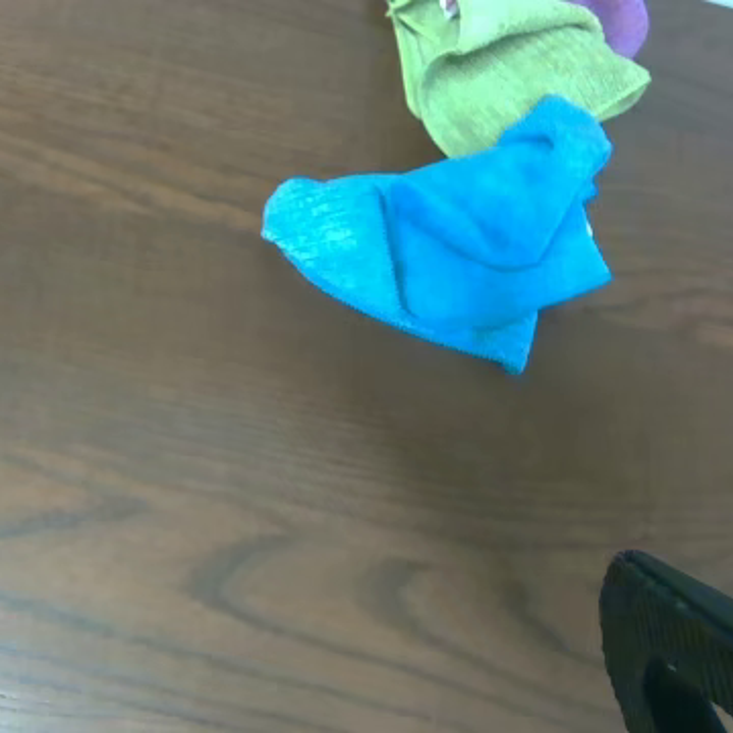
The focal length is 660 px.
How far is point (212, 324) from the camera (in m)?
0.398
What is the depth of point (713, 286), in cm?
46.3
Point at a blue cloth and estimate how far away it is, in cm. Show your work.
Pixel: (450, 247)
Edge pixels: (428, 166), (491, 359)
Size in pixels = √((491 − 428)² + (359 − 166)²) = 203 px
Real size ≈ 13.5 cm
Distance = focal length × real size / size in pixels = 660 × 13.5 / 203 = 43.9 cm
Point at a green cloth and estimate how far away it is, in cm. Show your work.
Pixel: (518, 49)
Edge pixels: (404, 78), (648, 78)
Size in pixels = 648 − 404 = 244 px
Real size ≈ 16.4 cm
Distance = focal length × real size / size in pixels = 660 × 16.4 / 244 = 44.4 cm
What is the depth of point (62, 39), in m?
0.461
